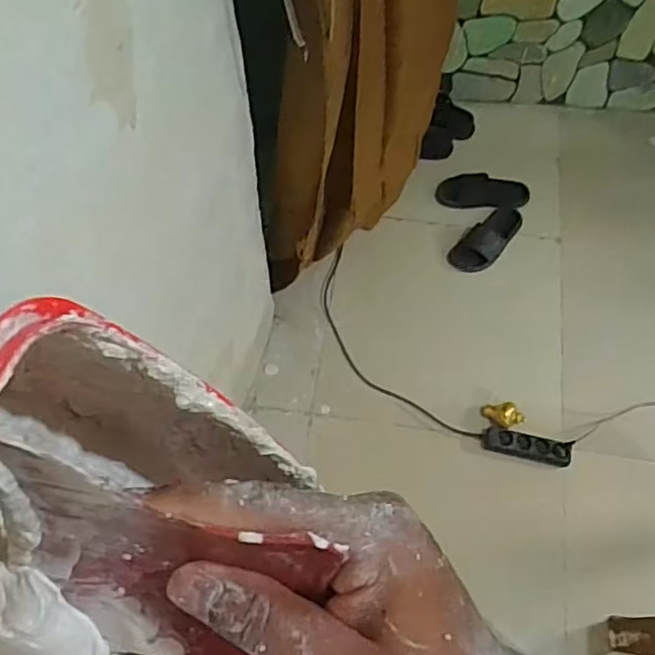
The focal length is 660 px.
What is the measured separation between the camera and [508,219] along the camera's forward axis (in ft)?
5.79

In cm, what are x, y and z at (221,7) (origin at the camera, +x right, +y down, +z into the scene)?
(-13.2, -40.0, 84.5)

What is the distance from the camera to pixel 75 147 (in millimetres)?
642

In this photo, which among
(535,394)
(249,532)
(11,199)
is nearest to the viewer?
(249,532)

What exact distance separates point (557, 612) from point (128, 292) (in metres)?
1.23

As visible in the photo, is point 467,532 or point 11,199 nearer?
point 11,199

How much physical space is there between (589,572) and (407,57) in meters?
1.23

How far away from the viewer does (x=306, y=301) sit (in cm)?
167.2

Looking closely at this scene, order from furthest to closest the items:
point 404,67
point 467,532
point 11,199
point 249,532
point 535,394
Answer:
point 535,394 > point 467,532 > point 404,67 > point 11,199 > point 249,532

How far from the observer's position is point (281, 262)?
1470 millimetres

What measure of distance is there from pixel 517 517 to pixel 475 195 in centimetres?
86.0

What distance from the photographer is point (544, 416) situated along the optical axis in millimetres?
1612

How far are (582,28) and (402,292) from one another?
2.689ft

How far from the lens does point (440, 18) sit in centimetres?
127.2

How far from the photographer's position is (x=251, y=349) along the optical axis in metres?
1.51

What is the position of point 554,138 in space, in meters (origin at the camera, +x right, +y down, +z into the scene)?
(0.656, -0.544, 1.893)

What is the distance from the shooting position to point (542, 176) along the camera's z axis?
5.999 ft

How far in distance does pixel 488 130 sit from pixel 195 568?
1.88 metres

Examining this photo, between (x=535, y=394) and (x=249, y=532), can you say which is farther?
(x=535, y=394)

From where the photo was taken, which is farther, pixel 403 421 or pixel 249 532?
pixel 403 421

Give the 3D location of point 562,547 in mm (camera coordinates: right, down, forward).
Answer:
(553, 516, 1504)

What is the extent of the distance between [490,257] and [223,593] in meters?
1.61

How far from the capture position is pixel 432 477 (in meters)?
1.49
